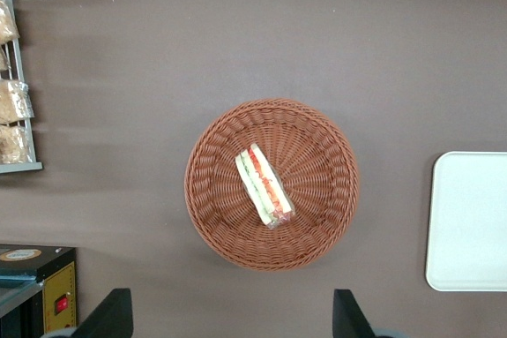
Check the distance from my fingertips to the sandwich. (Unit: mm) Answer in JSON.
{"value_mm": 373}
